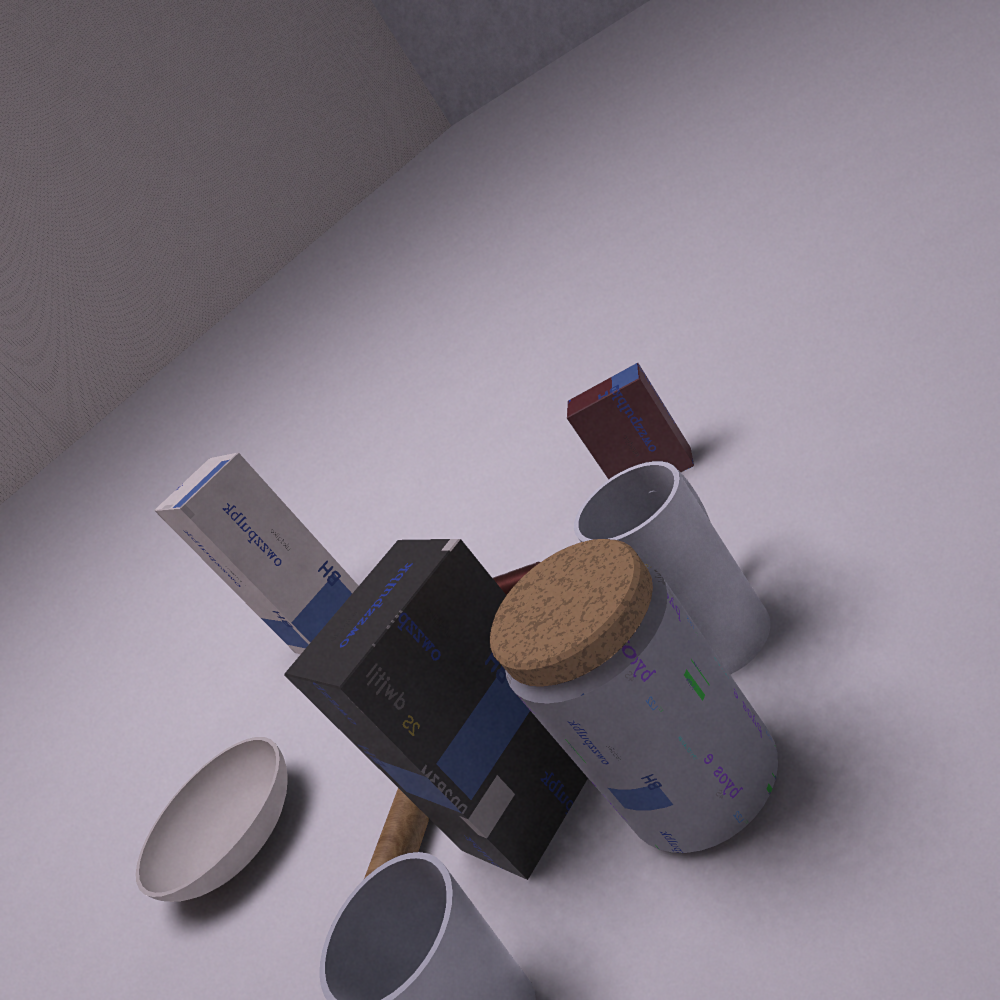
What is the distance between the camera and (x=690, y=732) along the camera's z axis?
0.384m

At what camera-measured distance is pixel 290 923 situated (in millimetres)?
553

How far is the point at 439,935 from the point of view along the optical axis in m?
0.361

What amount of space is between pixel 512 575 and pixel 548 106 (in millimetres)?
2763

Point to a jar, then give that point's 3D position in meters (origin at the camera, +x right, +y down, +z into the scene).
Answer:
(635, 695), at (0.057, 0.082, 0.368)

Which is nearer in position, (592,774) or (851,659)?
(592,774)

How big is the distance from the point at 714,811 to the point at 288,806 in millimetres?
371

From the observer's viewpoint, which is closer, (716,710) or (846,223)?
(716,710)

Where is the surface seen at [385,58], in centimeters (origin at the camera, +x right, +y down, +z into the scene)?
(-61.7, -237.7, 474.1)

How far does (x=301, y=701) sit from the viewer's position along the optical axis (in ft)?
2.526

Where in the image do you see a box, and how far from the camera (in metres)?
(258, 548), 0.762 metres

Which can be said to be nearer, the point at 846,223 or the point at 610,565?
the point at 610,565

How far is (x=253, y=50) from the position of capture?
14.005 feet

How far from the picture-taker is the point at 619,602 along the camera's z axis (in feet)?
1.198

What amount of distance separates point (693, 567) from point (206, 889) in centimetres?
39.8

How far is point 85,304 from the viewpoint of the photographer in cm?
374.8

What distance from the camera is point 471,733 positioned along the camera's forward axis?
448mm

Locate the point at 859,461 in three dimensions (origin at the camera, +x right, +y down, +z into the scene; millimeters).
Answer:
(235, -25, 575)

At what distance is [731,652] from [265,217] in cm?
424.9
